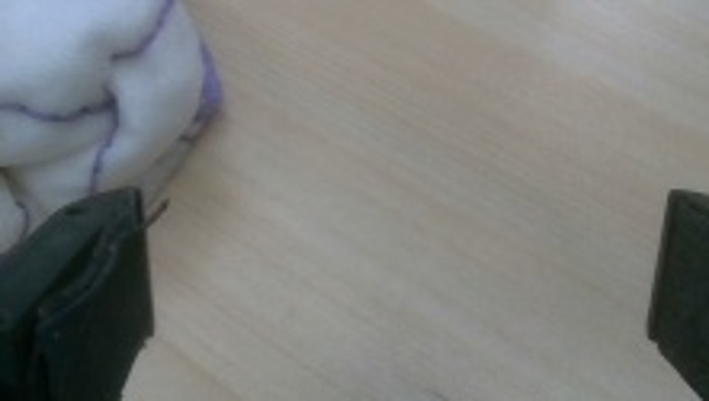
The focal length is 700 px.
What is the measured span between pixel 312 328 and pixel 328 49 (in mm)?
78

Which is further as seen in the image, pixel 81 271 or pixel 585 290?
pixel 585 290

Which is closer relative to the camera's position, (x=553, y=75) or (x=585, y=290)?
(x=585, y=290)

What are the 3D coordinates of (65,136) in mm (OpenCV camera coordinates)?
(-54, -12, 128)

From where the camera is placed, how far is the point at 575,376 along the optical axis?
14.3 cm

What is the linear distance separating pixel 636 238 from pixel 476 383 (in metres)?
0.052

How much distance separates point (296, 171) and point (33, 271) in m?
0.096

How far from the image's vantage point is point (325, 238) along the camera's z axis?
0.156 m

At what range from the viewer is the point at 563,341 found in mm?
147

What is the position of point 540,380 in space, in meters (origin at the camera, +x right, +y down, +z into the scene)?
(0.037, 0.036, 0.143)

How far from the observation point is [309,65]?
18.2cm

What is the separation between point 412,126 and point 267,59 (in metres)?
0.043

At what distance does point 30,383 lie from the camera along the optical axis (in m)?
0.064

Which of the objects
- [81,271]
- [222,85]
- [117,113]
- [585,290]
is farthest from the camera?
[222,85]

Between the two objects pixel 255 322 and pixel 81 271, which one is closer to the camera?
pixel 81 271

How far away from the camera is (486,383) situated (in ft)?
0.464

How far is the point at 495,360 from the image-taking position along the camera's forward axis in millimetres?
144

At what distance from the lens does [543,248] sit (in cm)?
15.8

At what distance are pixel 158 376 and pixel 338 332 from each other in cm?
3.7

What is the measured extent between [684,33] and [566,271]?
87 mm

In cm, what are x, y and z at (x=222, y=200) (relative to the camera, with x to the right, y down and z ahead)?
(-3.0, 0.0, 16.0)

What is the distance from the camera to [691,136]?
0.176 m

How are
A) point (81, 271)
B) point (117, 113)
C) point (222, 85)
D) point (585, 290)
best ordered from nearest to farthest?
point (81, 271) < point (117, 113) < point (585, 290) < point (222, 85)
